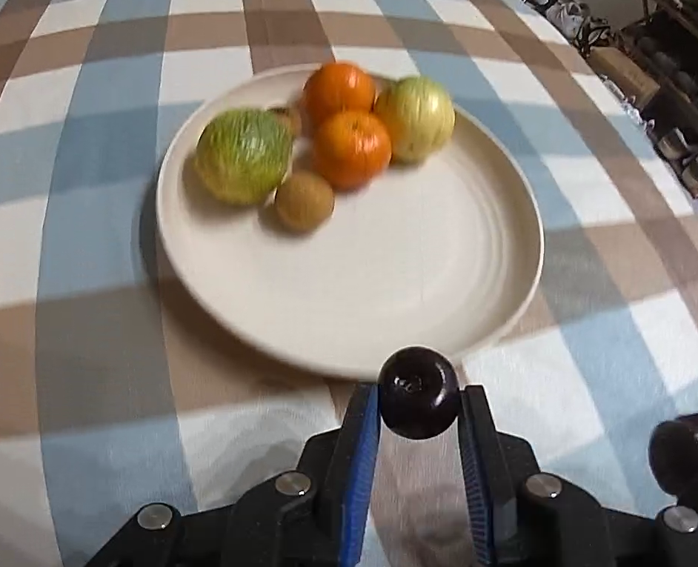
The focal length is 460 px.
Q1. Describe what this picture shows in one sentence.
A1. A black gripper holds a dark round object near a cream plate of green, orange, yellowish and brown fruit on a checked tablecloth.

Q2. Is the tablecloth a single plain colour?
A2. No, it has a check pattern in blue, brown and white.

Q3. Check whether the distance from the camera to the dark cherry near (x=419, y=402) exceeds 20 cm. (yes/no)
A3. no

Q4. What distance separates the checked tablecloth near (x=60, y=297) from the camera? Reply in plain English.
A4. Roughly 21.1 cm from the viewpoint.

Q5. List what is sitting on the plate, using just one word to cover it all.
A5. Fruit

